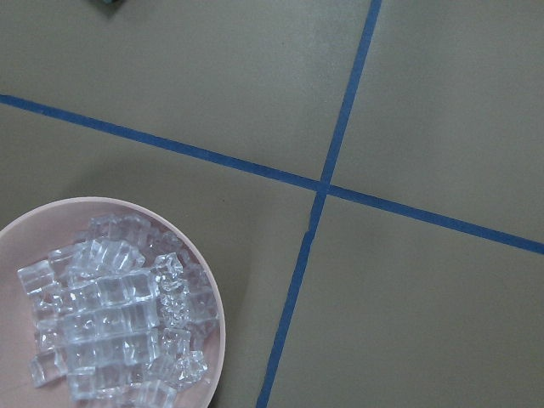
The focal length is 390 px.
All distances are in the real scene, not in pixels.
What's the as-the-crow-flies distance from the point at column 318, row 348 to the point at column 50, row 224? Tell me briefly. They're about 25.9 centimeters apart.
What's the as-the-crow-flies distance from the point at column 287, row 328 to the point at column 480, row 376? Tell me briefly. They're about 18.6 centimeters apart.
What's the as-the-crow-flies distance from the point at column 487, row 77 to the point at column 426, row 166? Tell me briefly. They're about 10.5 centimeters apart.
What depth would a depth sensor at the camera report for the point at column 492, row 291? Tell me briefly. It's about 37.0 centimeters away.
Which is further into the scene, the point at column 287, row 328 or the point at column 50, row 224? Tell me briefly. The farther one is the point at column 287, row 328.
Depth of the point at column 426, row 166 from the viewer? Tell me briefly. It's 37.7 centimeters away.
How far is the point at column 318, row 348 from where the picture was taken? Tell me briefly. Roughly 37.3 centimeters.
